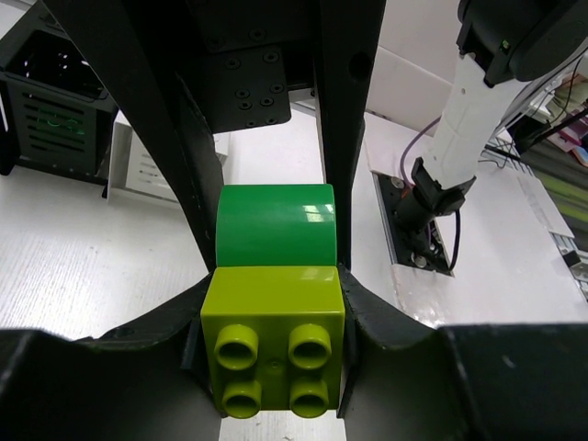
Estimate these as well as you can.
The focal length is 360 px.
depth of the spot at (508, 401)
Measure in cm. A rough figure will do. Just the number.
3

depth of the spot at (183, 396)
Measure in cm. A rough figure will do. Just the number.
7

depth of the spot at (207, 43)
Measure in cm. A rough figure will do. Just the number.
12

